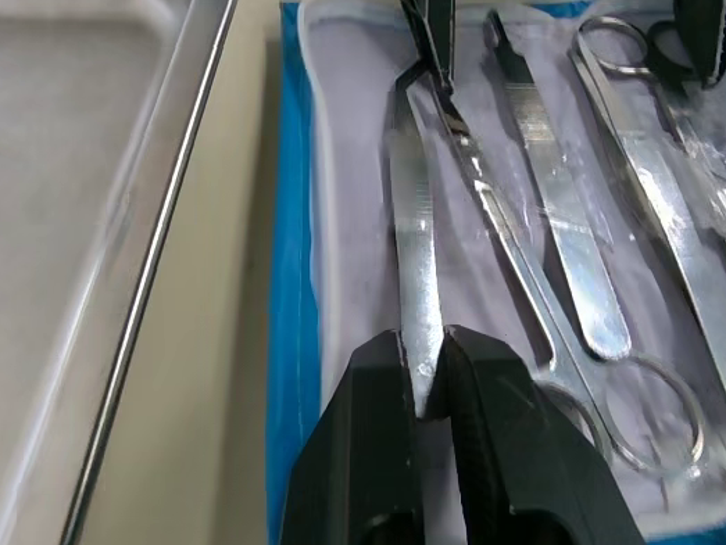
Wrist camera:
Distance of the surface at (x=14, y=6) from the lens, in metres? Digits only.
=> 0.193
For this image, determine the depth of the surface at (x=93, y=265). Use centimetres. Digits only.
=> 13.9
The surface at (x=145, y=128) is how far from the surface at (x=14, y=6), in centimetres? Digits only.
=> 8.3
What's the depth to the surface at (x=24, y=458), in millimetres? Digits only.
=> 115
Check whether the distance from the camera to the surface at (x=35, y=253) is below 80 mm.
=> No
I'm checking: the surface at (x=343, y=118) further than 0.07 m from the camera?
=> Yes
